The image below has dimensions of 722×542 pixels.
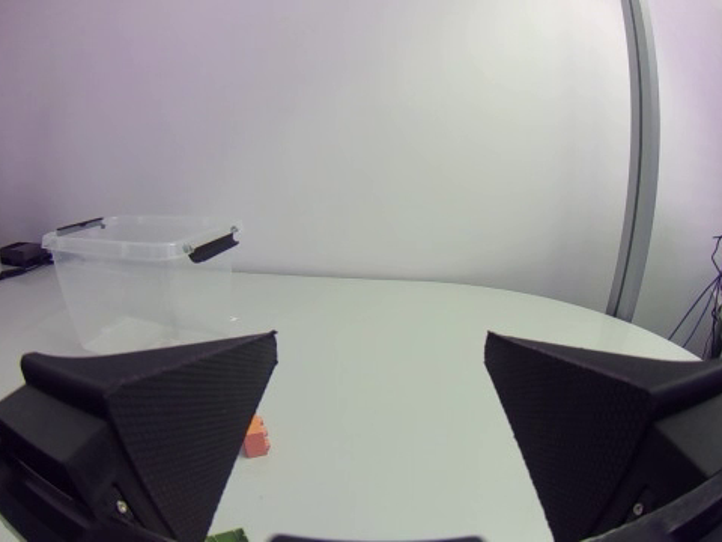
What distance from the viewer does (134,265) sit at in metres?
0.315

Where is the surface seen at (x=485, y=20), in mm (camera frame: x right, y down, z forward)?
(290, -603, 622)

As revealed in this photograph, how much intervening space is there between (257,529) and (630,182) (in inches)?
31.70

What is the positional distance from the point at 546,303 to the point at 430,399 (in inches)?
17.12

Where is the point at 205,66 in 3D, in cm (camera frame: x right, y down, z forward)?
(-39.8, -49.6, 67.7)

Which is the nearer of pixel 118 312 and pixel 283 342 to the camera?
pixel 118 312

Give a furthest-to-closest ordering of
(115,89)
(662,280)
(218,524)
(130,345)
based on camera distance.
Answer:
(662,280), (115,89), (130,345), (218,524)

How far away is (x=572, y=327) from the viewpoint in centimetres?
54.1

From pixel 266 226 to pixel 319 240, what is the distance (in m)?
0.132

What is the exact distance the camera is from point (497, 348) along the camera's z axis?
0.306ft

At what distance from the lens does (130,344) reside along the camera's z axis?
368mm

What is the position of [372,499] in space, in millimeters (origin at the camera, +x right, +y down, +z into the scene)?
(6, 188, 237)

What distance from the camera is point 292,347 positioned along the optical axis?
19.06 inches

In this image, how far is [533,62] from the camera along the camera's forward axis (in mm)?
647

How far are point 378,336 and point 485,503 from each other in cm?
32.4

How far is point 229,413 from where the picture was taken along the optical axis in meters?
0.073

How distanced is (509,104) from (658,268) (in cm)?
70.1

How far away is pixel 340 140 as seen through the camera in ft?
2.398

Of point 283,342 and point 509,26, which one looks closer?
point 283,342

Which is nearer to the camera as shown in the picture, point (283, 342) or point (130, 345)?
point (130, 345)

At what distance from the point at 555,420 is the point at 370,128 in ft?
2.452

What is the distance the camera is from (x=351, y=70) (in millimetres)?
679

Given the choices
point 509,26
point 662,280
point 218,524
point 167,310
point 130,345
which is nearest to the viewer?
point 218,524
